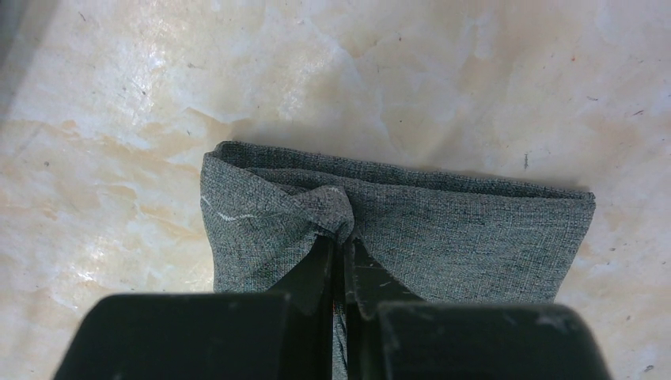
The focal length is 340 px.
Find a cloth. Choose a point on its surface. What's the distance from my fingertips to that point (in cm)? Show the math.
Where the fingertips would meet: at (341, 234), depth ≈ 14.9 cm
Cloth: at (474, 237), depth ≈ 15.5 cm
Forward = object depth - fingertip depth = 15.5 - 14.9 = 0.6 cm
Right of the fingertips ≈ 6.1 cm
Down from the fingertips ≈ 0.2 cm
Straight-line distance = sqrt(forward^2 + right^2 + down^2) = sqrt(0.6^2 + 6.1^2 + 0.2^2) = 6.1 cm
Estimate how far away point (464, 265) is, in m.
0.164
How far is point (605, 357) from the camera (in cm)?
19.2
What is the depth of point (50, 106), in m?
0.147
